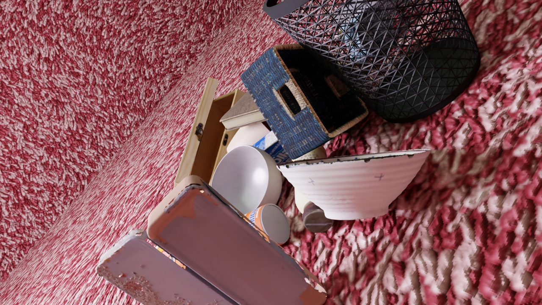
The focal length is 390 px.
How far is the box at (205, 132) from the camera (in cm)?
87.9
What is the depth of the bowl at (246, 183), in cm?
67.4
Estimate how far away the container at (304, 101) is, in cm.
58.6
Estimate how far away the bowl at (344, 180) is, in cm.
46.2
